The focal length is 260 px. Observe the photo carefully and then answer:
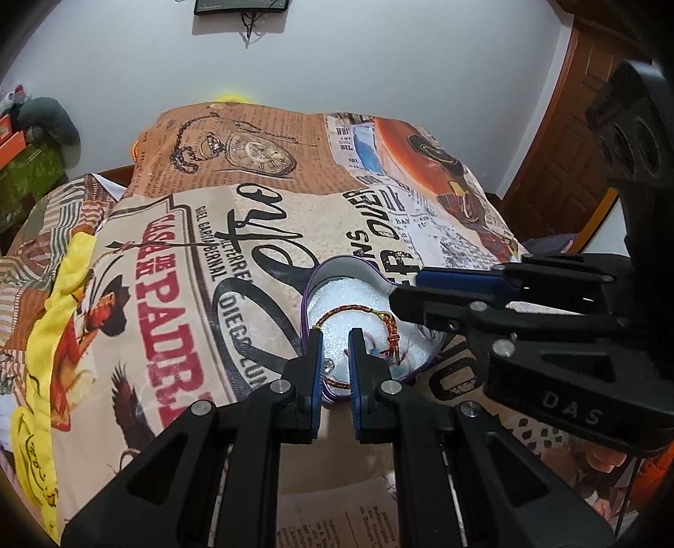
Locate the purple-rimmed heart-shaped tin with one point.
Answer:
(327, 270)

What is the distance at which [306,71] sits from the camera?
36.47 inches

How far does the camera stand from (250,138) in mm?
407

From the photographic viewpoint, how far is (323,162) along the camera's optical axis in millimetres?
474

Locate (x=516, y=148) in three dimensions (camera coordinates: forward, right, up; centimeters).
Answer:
(155.4, 144.5, 99.8)

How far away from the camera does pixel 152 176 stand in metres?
0.287

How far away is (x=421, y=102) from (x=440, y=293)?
149.4cm

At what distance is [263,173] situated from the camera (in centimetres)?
37.1

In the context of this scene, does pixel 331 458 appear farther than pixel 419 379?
No

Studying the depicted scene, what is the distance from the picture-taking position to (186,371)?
13.7cm

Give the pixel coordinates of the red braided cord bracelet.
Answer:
(358, 314)

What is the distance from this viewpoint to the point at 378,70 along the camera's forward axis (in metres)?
0.991

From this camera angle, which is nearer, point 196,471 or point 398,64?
point 196,471

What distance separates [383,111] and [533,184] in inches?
52.05

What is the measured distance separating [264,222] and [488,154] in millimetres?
1949

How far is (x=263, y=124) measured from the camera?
0.480 metres

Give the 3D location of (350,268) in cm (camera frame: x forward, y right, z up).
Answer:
(19.0, 0.9, 0.3)

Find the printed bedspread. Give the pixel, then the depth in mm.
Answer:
(169,261), 180 mm

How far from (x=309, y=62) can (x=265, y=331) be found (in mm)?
1234

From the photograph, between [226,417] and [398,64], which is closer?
[226,417]
